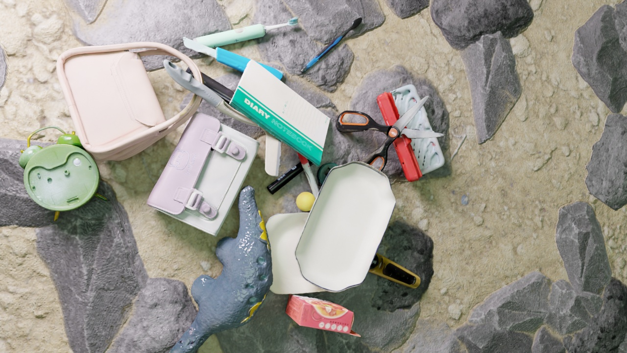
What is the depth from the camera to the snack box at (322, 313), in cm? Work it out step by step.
Edge pixels: (285, 307), (353, 320)
True size across the view ≈ 13.6 cm
Size in the image = sqrt((353 - 285)^2 + (320 - 307)^2) = 69 px
Focal length ≈ 450 px
Distance = focal length * true size / size in the image = 450 * 13.6 / 69 = 88.7 cm
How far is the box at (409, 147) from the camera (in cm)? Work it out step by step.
Edge pixels: (398, 88), (430, 171)
True size across the view ≈ 19.5 cm
Size in the image = sqrt((430 - 398)^2 + (171 - 88)^2) = 89 px
Distance = focal length * true size / size in the image = 450 * 19.5 / 89 = 98.6 cm
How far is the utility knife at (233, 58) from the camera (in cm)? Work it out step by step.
Edge pixels: (183, 41), (281, 78)
True size across the view ≈ 21.0 cm
Size in the image = sqrt((281 - 183)^2 + (78 - 41)^2) = 105 px
Distance = focal length * true size / size in the image = 450 * 21.0 / 105 = 90.0 cm
